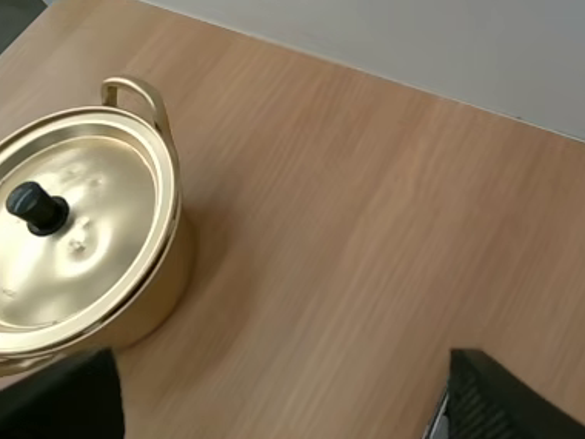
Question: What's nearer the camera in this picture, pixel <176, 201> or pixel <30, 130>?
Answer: Pixel <176, 201>.

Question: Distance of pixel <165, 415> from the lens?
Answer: 38.3 cm.

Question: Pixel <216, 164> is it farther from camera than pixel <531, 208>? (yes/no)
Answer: Yes.

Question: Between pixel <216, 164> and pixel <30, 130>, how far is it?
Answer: 13.0 cm.

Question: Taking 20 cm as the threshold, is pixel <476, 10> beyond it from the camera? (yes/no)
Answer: Yes.

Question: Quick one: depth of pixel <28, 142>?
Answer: 42.4 cm.

